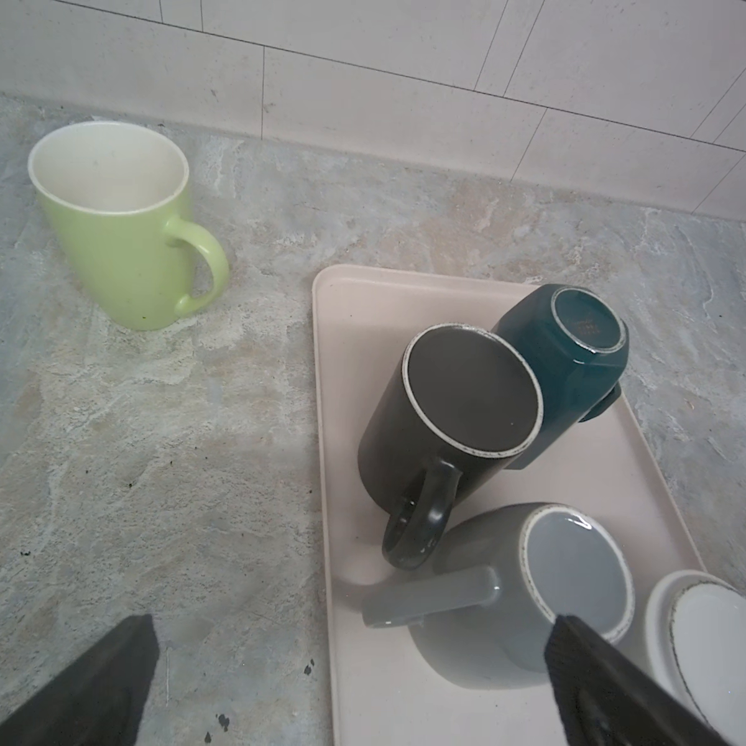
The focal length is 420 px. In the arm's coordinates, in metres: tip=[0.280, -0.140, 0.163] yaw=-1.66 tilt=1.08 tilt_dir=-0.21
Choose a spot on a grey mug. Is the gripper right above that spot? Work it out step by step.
Grey mug: at (530, 563)
Where the gripper would land: (290, 666)
Error right in the image ≈ 0.083 m
Error up in the image ≈ 0.027 m
Image right, in the arm's axes = (cos(yaw), sin(yaw)) = (cos(-1.66), sin(-1.66)) = (-0.089, -0.996)
Image up, in the arm's axes = (-sin(yaw), cos(yaw)) = (0.996, -0.089)
Move = error right · image right + error up · image up = 0.083 · (-0.089, -0.996) + 0.027 · (0.996, -0.089) = (0.020, -0.085) m
Goal = tip + move = (0.280, -0.140) + (0.020, -0.085) = (0.300, -0.225) m
Distance to move = √(0.020² + (-0.085)²) = 0.087 m
Lined up (within 0.02 m)? 0.087 ≥ 0.02, so no
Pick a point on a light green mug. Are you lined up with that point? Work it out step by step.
Light green mug: at (107, 172)
Where the gripper would land: (290, 666)
Error right in the image ≈ -0.146 m
Error up in the image ≈ 0.249 m
Image right, in the arm's axes = (cos(yaw), sin(yaw)) = (cos(-1.66), sin(-1.66)) = (-0.089, -0.996)
Image up, in the arm's axes = (-sin(yaw), cos(yaw)) = (0.996, -0.089)
Move = error right · image right + error up · image up = -0.146 · (-0.089, -0.996) + 0.249 · (0.996, -0.089) = (0.261, 0.123) m
Goal = tip + move = (0.280, -0.140) + (0.261, 0.123) = (0.541, -0.017) m
Distance to move = √(0.261² + 0.123²) = 0.289 m
Lined up (within 0.02 m)? 0.289 ≥ 0.02, so no
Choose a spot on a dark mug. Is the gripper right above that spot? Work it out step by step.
Dark mug: at (455, 421)
Where the gripper would land: (290, 666)
Error right in the image ≈ 0.062 m
Error up in the image ≈ 0.090 m
Image right, in the arm's axes = (cos(yaw), sin(yaw)) = (cos(-1.66), sin(-1.66)) = (-0.089, -0.996)
Image up, in the arm's axes = (-sin(yaw), cos(yaw)) = (0.996, -0.089)
Move = error right · image right + error up · image up = 0.062 · (-0.089, -0.996) + 0.090 · (0.996, -0.089) = (0.084, -0.070) m
Goal = tip + move = (0.280, -0.140) + (0.084, -0.070) = (0.364, -0.210) m
Distance to move = √(0.084² + (-0.070)²) = 0.109 m
Lined up (within 0.02 m)? 0.109 ≥ 0.02, so no
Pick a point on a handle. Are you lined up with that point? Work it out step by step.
Handle: at (398, 604)
Where the gripper would land: (290, 666)
Error right in the image ≈ 0.042 m
Error up in the image ≈ 0.020 m
Image right, in the arm's axes = (cos(yaw), sin(yaw)) = (cos(-1.66), sin(-1.66)) = (-0.089, -0.996)
Image up, in the arm's axes = (-sin(yaw), cos(yaw)) = (0.996, -0.089)
Move = error right · image right + error up · image up = 0.042 · (-0.089, -0.996) + 0.020 · (0.996, -0.089) = (0.016, -0.044) m
Goal = tip + move = (0.280, -0.140) + (0.016, -0.044) = (0.296, -0.184) m
Distance to move = √(0.016² + (-0.044)²) = 0.047 m
Lined up (within 0.02 m)? 0.047 ≥ 0.02, so no
